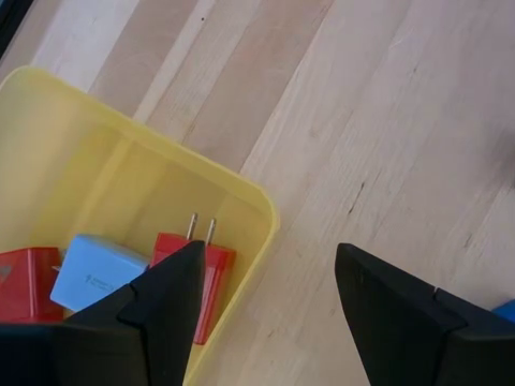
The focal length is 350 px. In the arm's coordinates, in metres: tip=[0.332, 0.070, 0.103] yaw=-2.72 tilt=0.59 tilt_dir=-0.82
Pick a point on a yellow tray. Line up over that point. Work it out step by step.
Yellow tray: pixel (94, 204)
Spot straight below the gripper: (292, 262)
Error right in the picture ≈ -0.141 m
Error up in the picture ≈ 0.042 m
Picture right, in the arm's axes = (cos(yaw), sin(yaw)) = (cos(-2.72), sin(-2.72)) = (-0.912, -0.409)
Picture up, in the arm's axes = (-sin(yaw), cos(yaw)) = (0.409, -0.912)
Move = error right × picture right + error up × picture up = -0.141 × (-0.912, -0.409) + 0.042 × (0.409, -0.912) = (0.146, 0.019) m
New position = tip + move = (0.332, 0.070) + (0.146, 0.019) = (0.478, 0.089) m
Distance to move = √(0.146² + 0.019²) = 0.147 m
Already lined up (within 0.02 m)? 0.147 ≥ 0.02, so no
